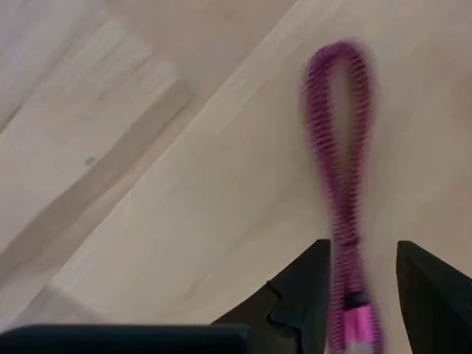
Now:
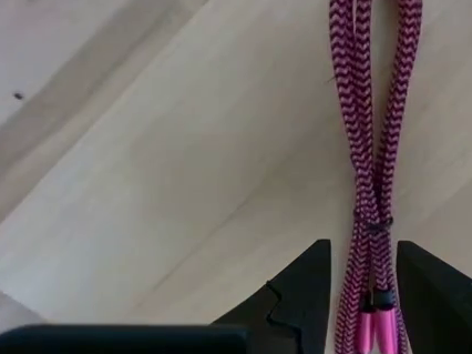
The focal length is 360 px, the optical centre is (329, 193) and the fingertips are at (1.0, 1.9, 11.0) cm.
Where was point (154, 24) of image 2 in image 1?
[180, 109]
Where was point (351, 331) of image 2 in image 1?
[336, 325]
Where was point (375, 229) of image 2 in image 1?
[352, 243]
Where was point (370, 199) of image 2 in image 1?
[346, 221]
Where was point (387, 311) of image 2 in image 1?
[360, 308]
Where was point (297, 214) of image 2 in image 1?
[294, 233]
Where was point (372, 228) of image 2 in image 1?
[349, 242]
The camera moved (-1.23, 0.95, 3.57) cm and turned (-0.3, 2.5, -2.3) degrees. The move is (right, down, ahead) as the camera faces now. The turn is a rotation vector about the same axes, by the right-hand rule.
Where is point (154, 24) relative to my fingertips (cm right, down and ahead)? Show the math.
Same point in image 1: (180, 109)
Lens distortion: small
Without the rotation = (180, 109) rotated by (0.3, -2.5, 2.3) degrees = (165, 99)
Disparity in y = 99 - 24 = 75 px
Pixels from centre = 99 - 193 = -94 px
Depth = (focal length * move down - pixels from centre * move ahead) / disparity = (360 * 0.95 - (-94) * 3.57) / 75 = (342 - (-335.58)) / 75 = 677.58 / 75 = 9.0 cm
Right of the camera = (x - centre x) * depth / focal length = (154 - 329) * 9.0 / 360 = -4.4 cm
Down from the camera = (y - centre y) * depth / focal length = (24 - 193) * 9.0 / 360 = -4.2 cm
From the fingertips = (right, down, depth) - fingertips = (-4.4, -4.2, 9.0) - (1.0, 1.9, 11.0) = (-5.4, -6.1, -2.0) cm
Between the fingers? no
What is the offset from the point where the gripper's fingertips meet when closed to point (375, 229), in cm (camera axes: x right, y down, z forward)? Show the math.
Same point in image 1: (352, 243)
Lens distortion: small
Without the rotation = (352, 243) rotated by (0.3, -2.5, 2.3) degrees = (334, 242)
Disparity in x = 334 - 375 = -41 px
Pixels from centre = 334 - 329 = 5 px
Depth = (focal length * move right - pixels from centre * move ahead) / disparity = (360 * (-1.23) - 5 * 3.57) / (-41) = (-442.8 - 17.85) / (-41) = -460.65 / (-41) = 11.2 cm
Right of the camera = (x - centre x) * depth / focal length = (375 - 329) * 11.2 / 360 = 1.4 cm
Down from the camera = (y - centre y) * depth / focal length = (229 - 193) * 11.2 / 360 = 1.1 cm
From the fingertips = (right, down, depth) - fingertips = (1.4, 1.1, 11.2) - (1.0, 1.9, 11.0) = (0.4, -0.8, 0.2) cm
Between the fingers? maybe
